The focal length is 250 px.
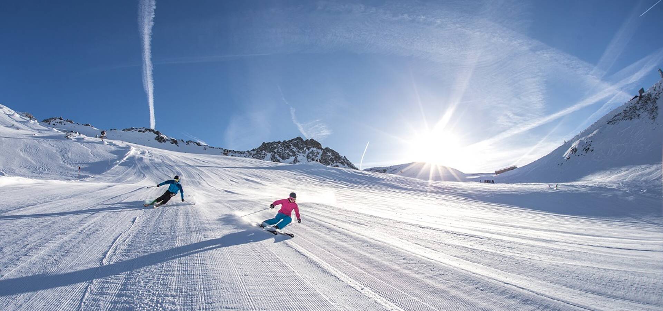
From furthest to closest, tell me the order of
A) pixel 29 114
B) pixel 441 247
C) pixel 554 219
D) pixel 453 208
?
1. pixel 29 114
2. pixel 453 208
3. pixel 554 219
4. pixel 441 247

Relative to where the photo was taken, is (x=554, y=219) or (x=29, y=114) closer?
(x=554, y=219)

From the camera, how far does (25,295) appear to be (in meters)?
2.41

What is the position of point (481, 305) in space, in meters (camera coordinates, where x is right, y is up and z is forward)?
(1.67, -1.67, 2.76)

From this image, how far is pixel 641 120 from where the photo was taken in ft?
111

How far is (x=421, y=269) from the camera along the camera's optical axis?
3752 millimetres

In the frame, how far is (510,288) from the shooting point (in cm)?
316

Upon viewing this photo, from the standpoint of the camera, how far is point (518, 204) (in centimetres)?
1914

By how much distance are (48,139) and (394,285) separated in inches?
1683

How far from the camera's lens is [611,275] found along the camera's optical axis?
3.74 metres

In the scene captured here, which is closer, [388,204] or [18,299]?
[18,299]

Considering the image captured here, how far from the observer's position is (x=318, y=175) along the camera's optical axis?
3294 centimetres

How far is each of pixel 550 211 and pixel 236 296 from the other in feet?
68.3

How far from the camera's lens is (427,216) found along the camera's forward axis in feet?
34.0

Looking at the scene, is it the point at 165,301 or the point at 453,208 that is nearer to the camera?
the point at 165,301

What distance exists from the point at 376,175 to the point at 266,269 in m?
31.7

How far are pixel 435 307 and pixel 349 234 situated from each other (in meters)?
3.14

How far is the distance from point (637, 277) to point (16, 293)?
774 cm

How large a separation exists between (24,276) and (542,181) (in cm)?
4894

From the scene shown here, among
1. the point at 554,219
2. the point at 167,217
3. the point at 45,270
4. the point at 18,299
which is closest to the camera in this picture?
the point at 18,299

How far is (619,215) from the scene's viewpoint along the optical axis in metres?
15.0

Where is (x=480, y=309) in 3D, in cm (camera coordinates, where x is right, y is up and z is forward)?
(162, -166, 268)

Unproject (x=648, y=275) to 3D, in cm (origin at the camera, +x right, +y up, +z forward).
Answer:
(488, -184, 379)
